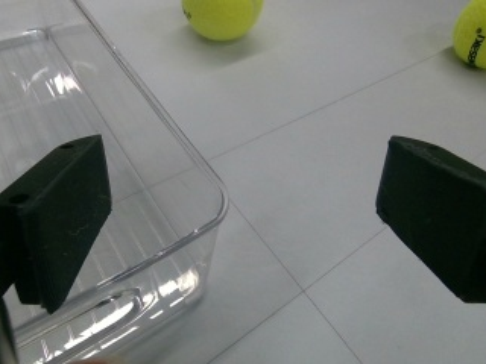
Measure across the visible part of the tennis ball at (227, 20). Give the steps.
Actual size ~ 5.2 cm
Edges: (189, 20), (255, 20)
Apparent size = 255 - 189 = 66 px
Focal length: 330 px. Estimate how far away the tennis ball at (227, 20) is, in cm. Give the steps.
Depth = focal length * actual size / apparent size = 330 * 5.2 / 66 = 26.0 cm
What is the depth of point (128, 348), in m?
0.14
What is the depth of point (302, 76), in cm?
26.2
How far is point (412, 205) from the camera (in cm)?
8.6
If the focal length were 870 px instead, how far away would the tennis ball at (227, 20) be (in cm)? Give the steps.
Depth = focal length * actual size / apparent size = 870 * 5.2 / 66 = 68.5 cm
